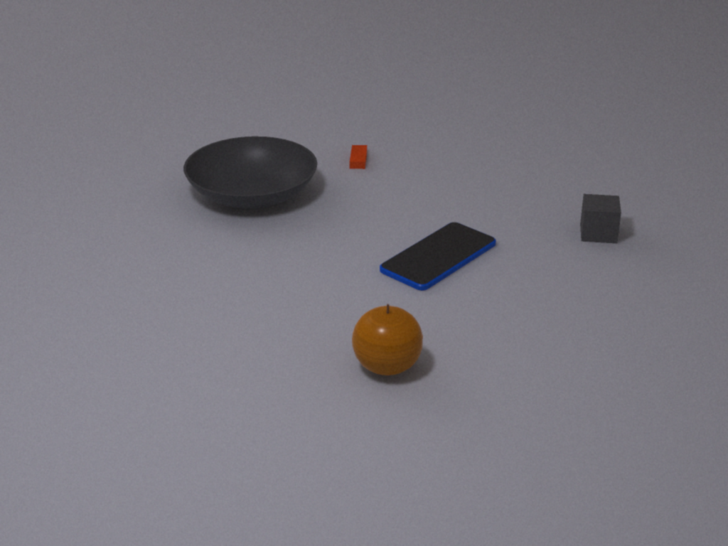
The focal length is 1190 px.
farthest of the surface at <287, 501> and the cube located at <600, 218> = The cube located at <600, 218>
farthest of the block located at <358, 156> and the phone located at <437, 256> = The block
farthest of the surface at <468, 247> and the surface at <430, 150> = The surface at <430, 150>
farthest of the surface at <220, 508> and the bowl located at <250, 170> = The bowl located at <250, 170>
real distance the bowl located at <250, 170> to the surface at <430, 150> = 0.25 m
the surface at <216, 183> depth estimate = 1.53 m
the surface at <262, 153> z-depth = 1.57 m
